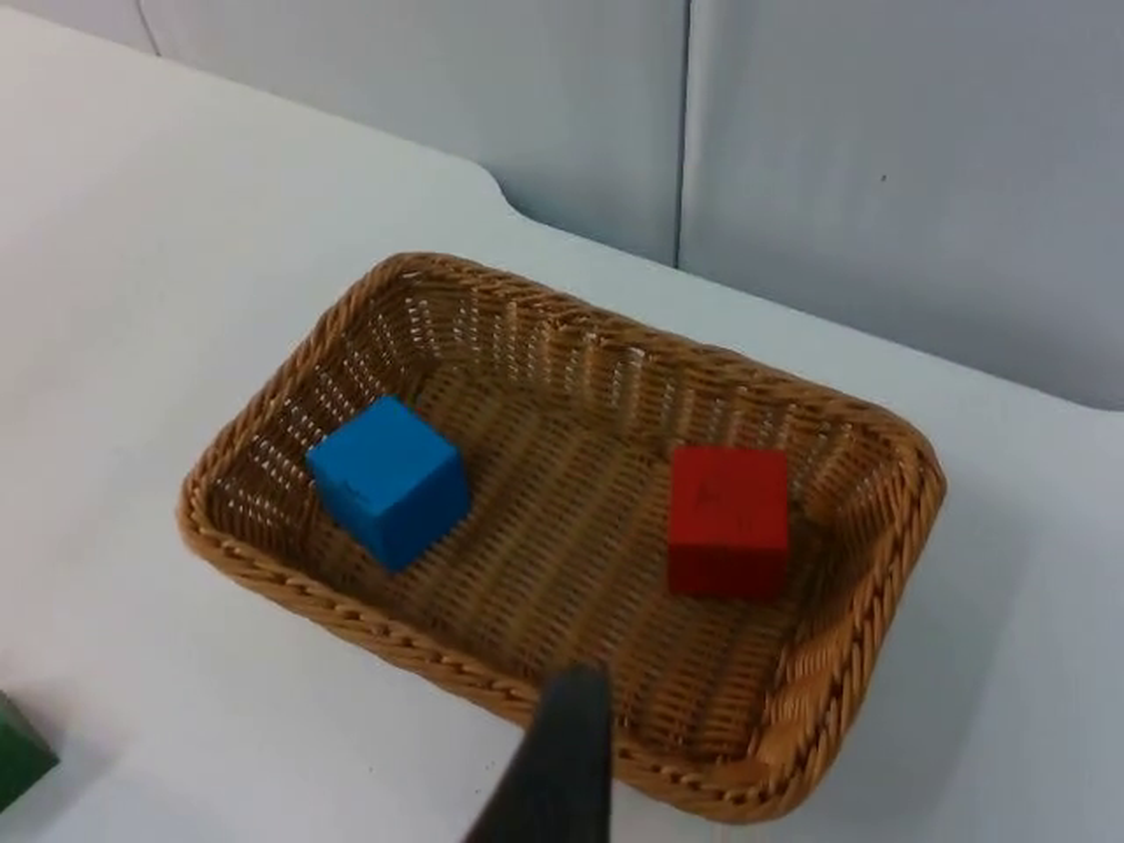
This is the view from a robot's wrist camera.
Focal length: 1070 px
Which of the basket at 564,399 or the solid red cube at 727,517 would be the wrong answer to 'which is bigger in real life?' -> the solid red cube
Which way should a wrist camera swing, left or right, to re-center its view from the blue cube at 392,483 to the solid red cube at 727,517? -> right
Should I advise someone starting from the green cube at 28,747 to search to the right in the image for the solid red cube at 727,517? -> yes
